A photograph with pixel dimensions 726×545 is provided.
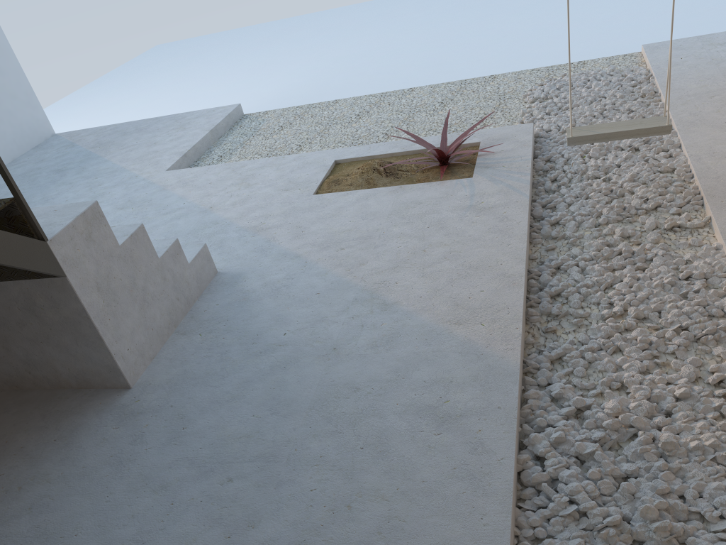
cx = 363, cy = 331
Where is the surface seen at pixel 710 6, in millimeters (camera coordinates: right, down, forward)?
(4480, -4192, 8064)

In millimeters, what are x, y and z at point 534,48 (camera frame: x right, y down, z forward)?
(2269, -3733, 8260)

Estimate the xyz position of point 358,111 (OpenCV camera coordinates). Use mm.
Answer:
(-41, -1971, 5597)

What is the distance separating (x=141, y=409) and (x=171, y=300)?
0.64m

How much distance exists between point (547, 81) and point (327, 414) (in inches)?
155

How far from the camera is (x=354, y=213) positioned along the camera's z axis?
3.65 meters

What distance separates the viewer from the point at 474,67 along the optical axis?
8163 mm

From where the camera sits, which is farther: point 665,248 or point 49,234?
point 665,248

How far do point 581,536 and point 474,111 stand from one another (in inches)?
154

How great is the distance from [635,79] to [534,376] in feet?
11.0

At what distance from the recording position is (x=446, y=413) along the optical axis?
2185mm

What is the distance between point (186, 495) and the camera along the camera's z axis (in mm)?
2142

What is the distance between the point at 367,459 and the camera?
209cm

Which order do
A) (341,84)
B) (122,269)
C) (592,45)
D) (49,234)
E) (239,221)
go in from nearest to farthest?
(49,234)
(122,269)
(239,221)
(592,45)
(341,84)

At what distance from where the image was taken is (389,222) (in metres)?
3.46

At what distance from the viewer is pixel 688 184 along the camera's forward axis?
3.30m

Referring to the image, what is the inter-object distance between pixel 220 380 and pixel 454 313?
1.03 m

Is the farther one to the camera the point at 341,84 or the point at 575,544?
the point at 341,84

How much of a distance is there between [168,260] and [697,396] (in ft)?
7.60

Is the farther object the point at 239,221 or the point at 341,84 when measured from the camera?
the point at 341,84

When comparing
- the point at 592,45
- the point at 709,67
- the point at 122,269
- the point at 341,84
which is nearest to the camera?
the point at 122,269

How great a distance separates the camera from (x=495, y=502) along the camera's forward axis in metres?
1.85

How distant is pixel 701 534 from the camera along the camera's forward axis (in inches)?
68.2
